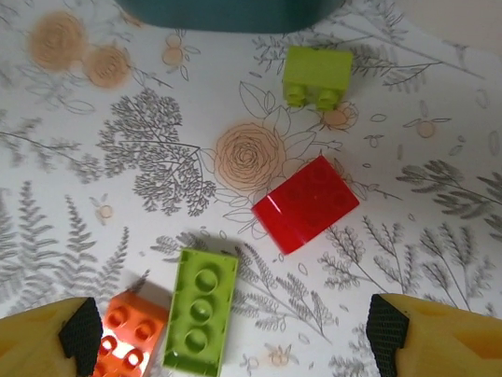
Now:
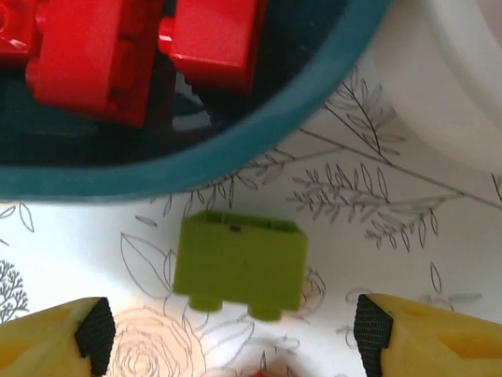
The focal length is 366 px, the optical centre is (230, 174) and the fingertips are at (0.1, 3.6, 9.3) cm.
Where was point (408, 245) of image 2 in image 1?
[407, 90]
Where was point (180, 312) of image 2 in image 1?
[272, 126]
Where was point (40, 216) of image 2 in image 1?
[192, 71]
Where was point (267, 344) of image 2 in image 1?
[323, 145]
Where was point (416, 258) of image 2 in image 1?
[412, 97]
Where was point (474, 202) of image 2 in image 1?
[447, 66]
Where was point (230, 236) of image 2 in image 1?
[312, 52]
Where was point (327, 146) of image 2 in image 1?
[361, 35]
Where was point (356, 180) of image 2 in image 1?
[378, 54]
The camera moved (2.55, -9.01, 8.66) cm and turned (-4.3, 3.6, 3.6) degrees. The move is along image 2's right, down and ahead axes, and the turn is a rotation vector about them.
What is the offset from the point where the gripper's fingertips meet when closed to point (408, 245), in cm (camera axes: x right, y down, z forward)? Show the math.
In image 1: (407, 90)
Lens distortion: small
With the camera's turn undone = (407, 90) rotated by (4.3, -3.6, -3.6) degrees = (376, 53)
Shift in y = 53 - 245 = -192 px
Pixels from centre = 53 - 174 = -121 px
Depth = (focal length · move down - pixels from centre · move ahead) / shift = (366 · (-9.01) - (-121) · 8.66) / (-192) = (-3297.66 - (-1047.86)) / (-192) = -2249.8 / (-192) = 11.7 cm
Right of the camera = (x - centre x) · depth / focal length = (408 - 230) · 11.7 / 366 = 5.7 cm
Down from the camera = (y - centre y) · depth / focal length = (245 - 174) · 11.7 / 366 = 2.3 cm
Offset = (right, down, depth) - fingertips = (5.7, 2.3, 11.7) - (0.1, 3.6, 9.3) = (5.6, -1.3, 2.4) cm
Between the fingers? no
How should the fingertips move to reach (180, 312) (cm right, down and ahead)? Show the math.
In image 1: (272, 126)
Lens distortion: small
With the camera's turn undone = (272, 126) rotated by (4.3, -3.6, -3.6) degrees = (245, 96)
Shift in y = 96 - 312 = -216 px
Pixels from centre = 96 - 174 = -78 px
Depth = (focal length · move down - pixels from centre · move ahead) / shift = (366 · (-9.01) - (-78) · 8.66) / (-216) = (-3297.66 - (-675.48)) / (-216) = -2622.18 / (-216) = 12.1 cm
Right of the camera = (x - centre x) · depth / focal length = (180 - 230) · 12.1 / 366 = -1.7 cm
Down from the camera = (y - centre y) · depth / focal length = (312 - 174) · 12.1 / 366 = 4.6 cm
Offset = (right, down, depth) - fingertips = (-1.7, 4.6, 12.1) - (0.1, 3.6, 9.3) = (-1.8, 1.0, 2.8) cm
Between the fingers? no
